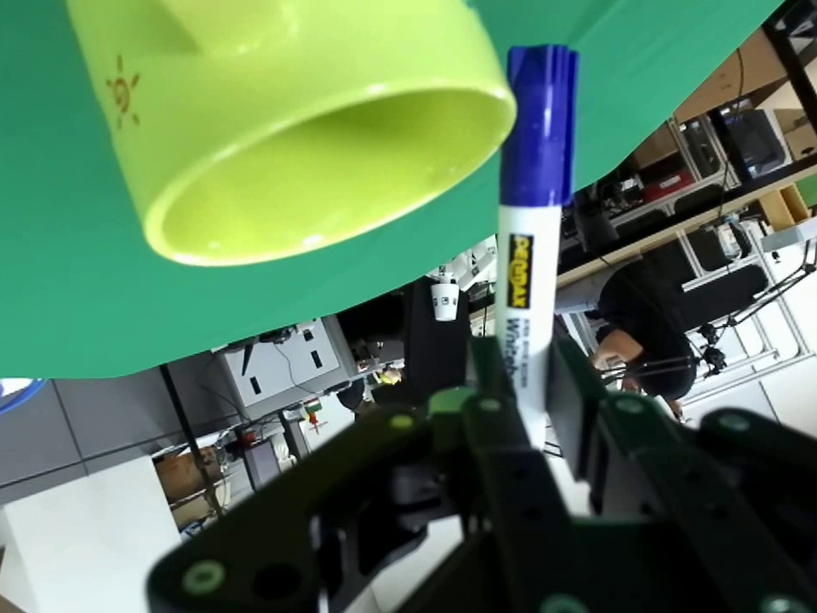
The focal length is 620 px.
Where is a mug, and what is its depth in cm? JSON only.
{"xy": [276, 110], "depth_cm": 10.0}
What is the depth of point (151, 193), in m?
0.113
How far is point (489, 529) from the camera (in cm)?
8.9
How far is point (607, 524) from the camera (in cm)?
9.6
